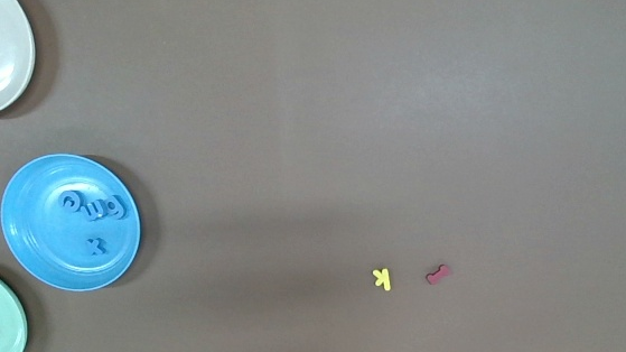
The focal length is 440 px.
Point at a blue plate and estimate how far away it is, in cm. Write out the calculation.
Pixel: (71, 218)
Opposite edges: (19, 170), (122, 274)
Span in pixels = sqrt((122 - 19)^2 + (274 - 170)^2) = 146 px
Actual span: about 19.8 cm
Depth = focal length * actual span / span in pixels = 440 * 19.8 / 146 = 59.7 cm
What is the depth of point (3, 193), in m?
0.631
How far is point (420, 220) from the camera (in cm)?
62.5
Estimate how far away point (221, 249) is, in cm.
64.1
